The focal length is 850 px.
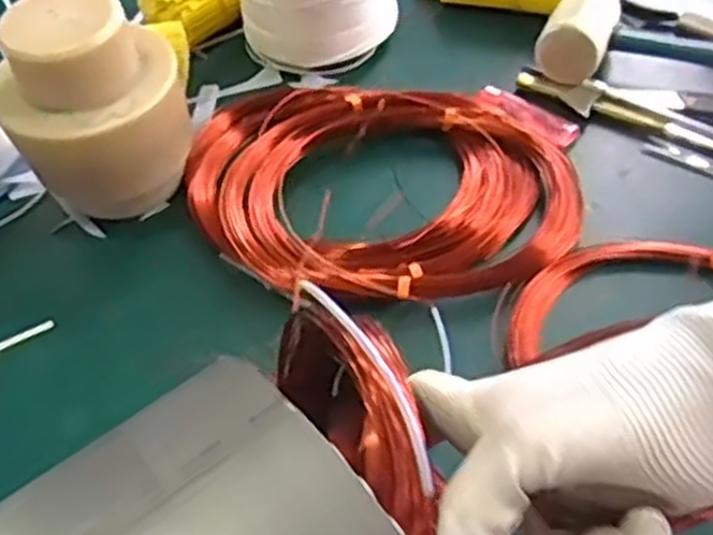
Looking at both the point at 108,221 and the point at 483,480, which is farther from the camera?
the point at 108,221

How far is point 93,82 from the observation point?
1.694 feet

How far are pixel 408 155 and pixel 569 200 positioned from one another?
119 mm

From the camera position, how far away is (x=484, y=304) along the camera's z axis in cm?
50.4

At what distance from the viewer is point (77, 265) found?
0.574m

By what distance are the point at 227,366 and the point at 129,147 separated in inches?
11.86

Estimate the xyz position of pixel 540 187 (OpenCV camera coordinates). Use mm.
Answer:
(122, -53, 560)

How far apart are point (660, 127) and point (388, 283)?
0.785 feet

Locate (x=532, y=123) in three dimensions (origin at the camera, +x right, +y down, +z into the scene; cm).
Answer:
(12.5, -10.2, 60.8)

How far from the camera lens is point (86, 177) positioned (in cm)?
54.7

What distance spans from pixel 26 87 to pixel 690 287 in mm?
412

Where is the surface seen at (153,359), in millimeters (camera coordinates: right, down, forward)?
(-120, 55, 516)

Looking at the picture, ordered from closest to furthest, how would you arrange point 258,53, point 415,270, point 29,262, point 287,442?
point 287,442 < point 415,270 < point 29,262 < point 258,53

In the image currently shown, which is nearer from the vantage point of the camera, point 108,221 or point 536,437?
point 536,437

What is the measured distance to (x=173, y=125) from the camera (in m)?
0.559

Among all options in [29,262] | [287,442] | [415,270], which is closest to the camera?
[287,442]

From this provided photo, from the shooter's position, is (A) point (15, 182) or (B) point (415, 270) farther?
(A) point (15, 182)

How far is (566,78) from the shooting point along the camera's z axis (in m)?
0.621

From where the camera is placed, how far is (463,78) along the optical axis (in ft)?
2.317

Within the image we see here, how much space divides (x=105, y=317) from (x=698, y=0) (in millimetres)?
541

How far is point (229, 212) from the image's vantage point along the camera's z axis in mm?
547

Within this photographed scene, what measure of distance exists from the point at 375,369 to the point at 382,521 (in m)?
0.060

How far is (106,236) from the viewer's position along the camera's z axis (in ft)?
1.928
